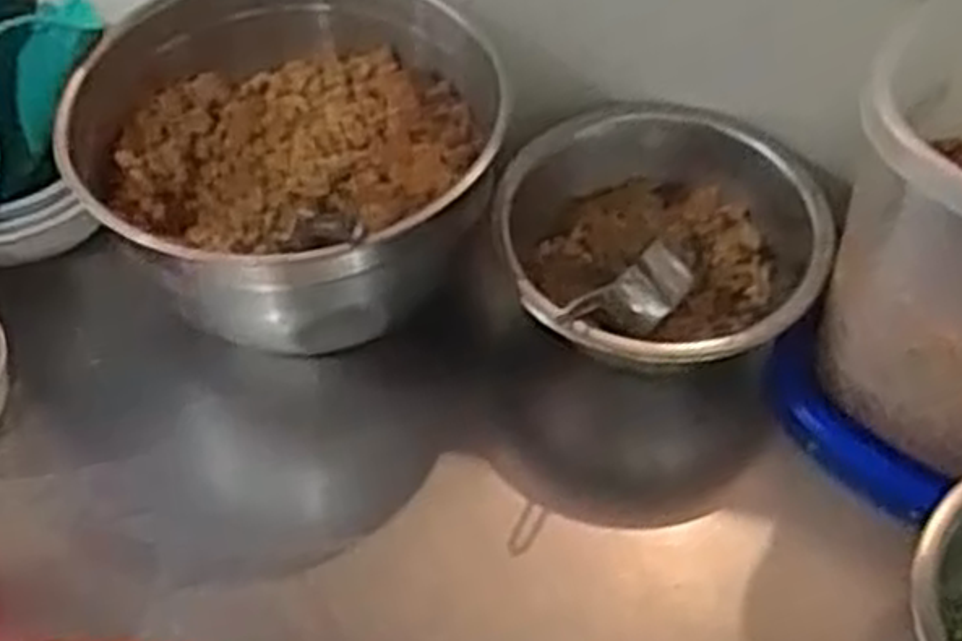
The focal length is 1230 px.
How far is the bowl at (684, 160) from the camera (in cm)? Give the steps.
Edge pixels: (491, 229), (836, 229)
Actual span ≈ 18.2 cm
Span in pixels = 836 − 491 = 345 px
Distance from the camera = focal length × actual span / span in pixels = 1230 × 18.2 / 345 = 64.9 cm
